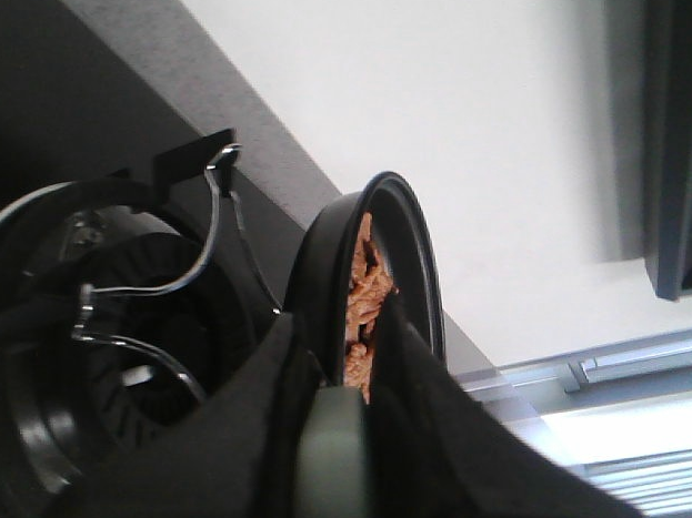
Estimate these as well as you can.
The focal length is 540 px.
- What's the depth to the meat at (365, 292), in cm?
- Roughly 21.9 centimetres.
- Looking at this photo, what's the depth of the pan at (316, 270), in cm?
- Roughly 16.2 centimetres.
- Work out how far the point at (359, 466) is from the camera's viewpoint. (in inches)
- Roughly 3.4 inches.
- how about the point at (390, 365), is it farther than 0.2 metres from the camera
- No.
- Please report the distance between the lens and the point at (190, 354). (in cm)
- Roughly 27.3 centimetres.
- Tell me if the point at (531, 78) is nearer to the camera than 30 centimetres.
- No.
